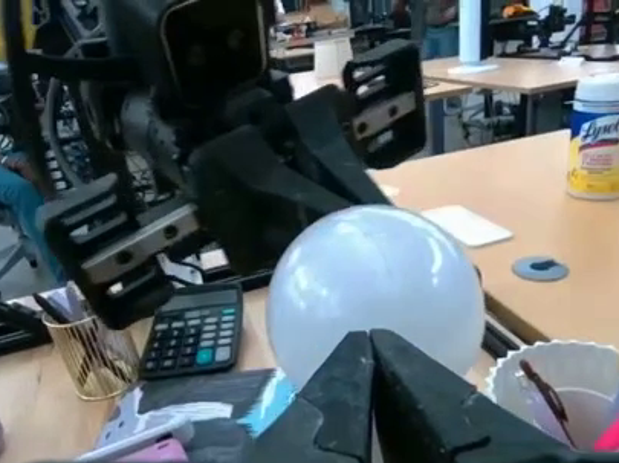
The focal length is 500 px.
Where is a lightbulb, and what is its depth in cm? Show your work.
Pixel: (375, 272)
Opposite edges: (268, 303), (479, 285)
Span in the image = √((479 - 268)² + (303 - 285)²) = 212 px
Physical span ≈ 6.1 cm
Depth = focal length · physical span / span in the image = 500 · 6.1 / 212 = 14.4 cm
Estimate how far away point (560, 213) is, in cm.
86.0
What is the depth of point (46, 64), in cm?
20.5
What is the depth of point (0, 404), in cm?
56.4
